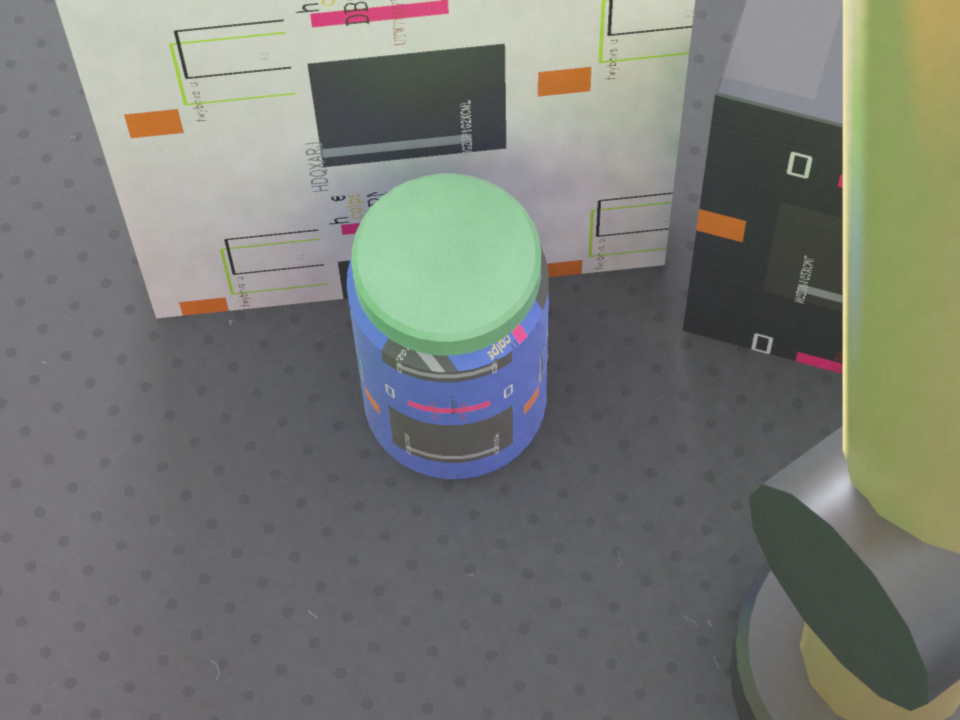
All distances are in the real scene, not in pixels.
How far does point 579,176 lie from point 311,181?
98 mm

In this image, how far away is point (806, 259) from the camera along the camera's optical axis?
83.8cm

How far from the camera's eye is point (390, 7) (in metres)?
0.75

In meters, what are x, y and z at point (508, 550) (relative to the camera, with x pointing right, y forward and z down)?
(0.011, 0.880, 0.071)

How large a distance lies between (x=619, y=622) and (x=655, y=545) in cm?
3.3

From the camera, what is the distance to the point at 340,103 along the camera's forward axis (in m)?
0.80

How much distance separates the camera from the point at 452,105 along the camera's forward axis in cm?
80.5

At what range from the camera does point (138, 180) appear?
827 mm

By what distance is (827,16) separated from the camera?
77.2cm

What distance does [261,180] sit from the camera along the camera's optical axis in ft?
2.74

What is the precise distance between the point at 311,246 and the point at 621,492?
149 millimetres

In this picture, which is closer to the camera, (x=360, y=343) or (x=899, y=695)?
(x=899, y=695)

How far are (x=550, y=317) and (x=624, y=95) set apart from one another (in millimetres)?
135

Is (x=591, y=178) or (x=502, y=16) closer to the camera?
(x=502, y=16)

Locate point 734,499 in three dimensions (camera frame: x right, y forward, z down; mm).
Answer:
(96, 888, 52)

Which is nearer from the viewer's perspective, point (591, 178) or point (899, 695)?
point (899, 695)

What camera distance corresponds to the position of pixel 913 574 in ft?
2.18
